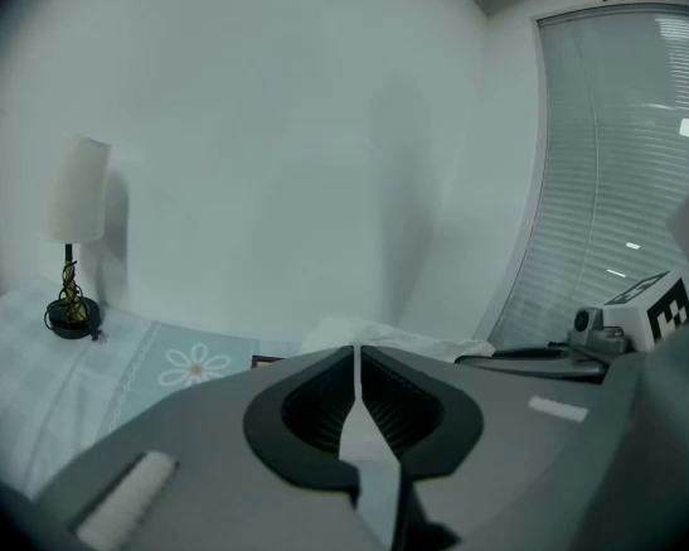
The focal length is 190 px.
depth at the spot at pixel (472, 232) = 49 cm
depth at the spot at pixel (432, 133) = 48 cm
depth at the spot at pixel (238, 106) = 30 cm
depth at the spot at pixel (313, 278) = 52 cm
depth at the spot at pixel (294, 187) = 41 cm
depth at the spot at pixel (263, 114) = 32 cm
